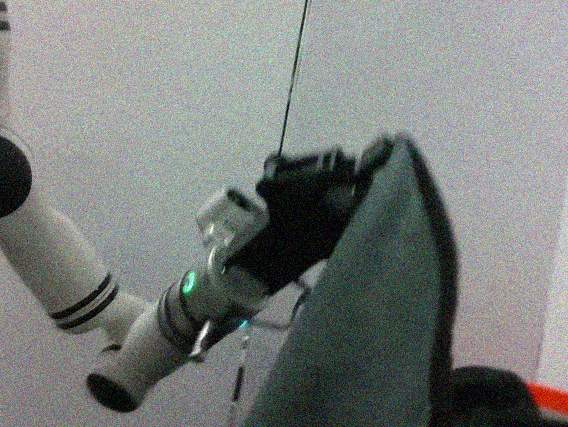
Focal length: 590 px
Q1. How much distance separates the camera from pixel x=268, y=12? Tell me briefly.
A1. Pixel x=268, y=12 appears at a camera distance of 70.5 cm.

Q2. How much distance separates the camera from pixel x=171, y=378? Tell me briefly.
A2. Looking through the camera, pixel x=171, y=378 is about 68.3 cm away.

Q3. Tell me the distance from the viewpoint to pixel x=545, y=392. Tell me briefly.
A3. The distance from the camera to pixel x=545, y=392 is 66.5 cm.

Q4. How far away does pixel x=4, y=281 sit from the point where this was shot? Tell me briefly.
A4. The range from the camera to pixel x=4, y=281 is 64.5 cm.

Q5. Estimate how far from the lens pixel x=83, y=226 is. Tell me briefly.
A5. From the lens, pixel x=83, y=226 is about 66.3 cm away.

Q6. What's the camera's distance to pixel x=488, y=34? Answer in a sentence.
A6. In this image, the depth of pixel x=488, y=34 is roughly 75.6 cm.

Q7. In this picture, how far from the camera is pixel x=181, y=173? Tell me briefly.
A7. By my estimate, pixel x=181, y=173 is 68.6 cm from the camera.

